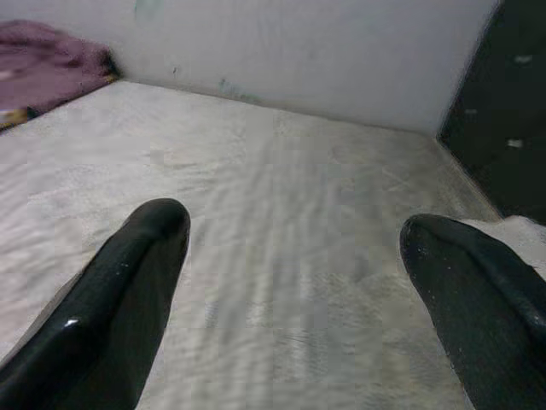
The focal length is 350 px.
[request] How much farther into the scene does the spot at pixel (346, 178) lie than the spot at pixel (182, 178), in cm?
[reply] ~12.4 cm.
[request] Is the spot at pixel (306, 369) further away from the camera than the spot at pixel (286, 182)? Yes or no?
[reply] No.
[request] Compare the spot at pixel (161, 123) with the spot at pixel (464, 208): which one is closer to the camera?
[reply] The spot at pixel (464, 208).
